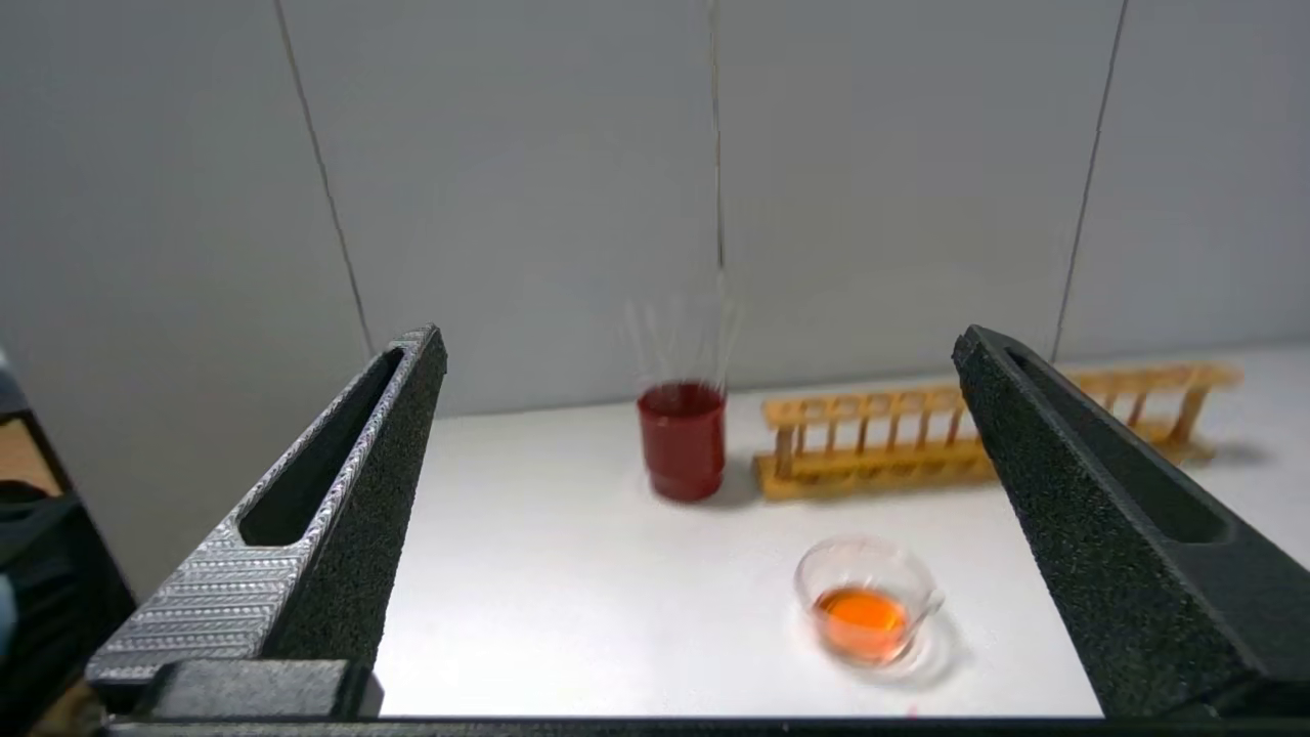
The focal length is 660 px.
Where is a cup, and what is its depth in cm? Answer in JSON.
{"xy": [693, 469], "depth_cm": 58.9}
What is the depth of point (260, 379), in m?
0.79
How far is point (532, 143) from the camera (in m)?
0.67
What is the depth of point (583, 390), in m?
0.80
